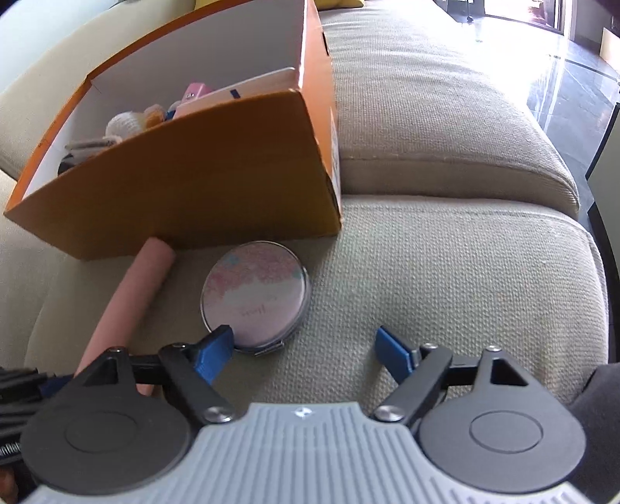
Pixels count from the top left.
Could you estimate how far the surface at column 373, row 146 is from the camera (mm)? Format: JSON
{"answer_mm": 212}

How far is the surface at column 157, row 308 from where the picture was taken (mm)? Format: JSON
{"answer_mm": 198}

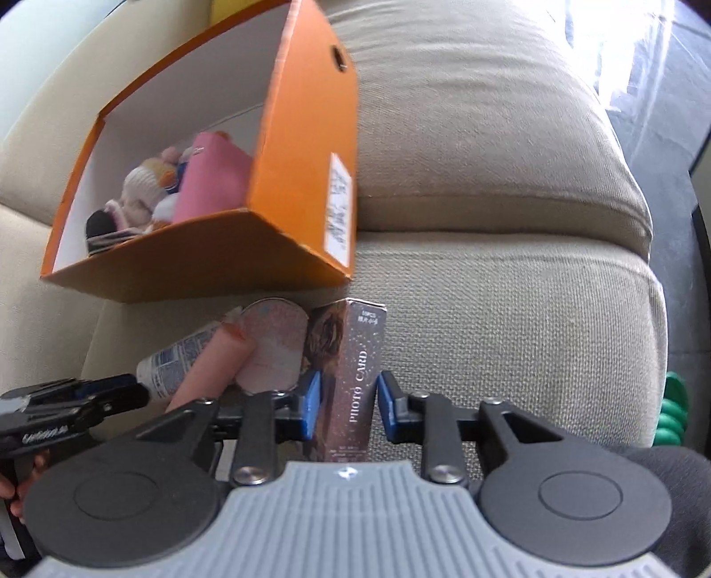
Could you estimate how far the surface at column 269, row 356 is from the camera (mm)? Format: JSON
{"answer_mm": 214}

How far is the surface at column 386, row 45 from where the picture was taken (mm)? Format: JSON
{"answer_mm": 287}

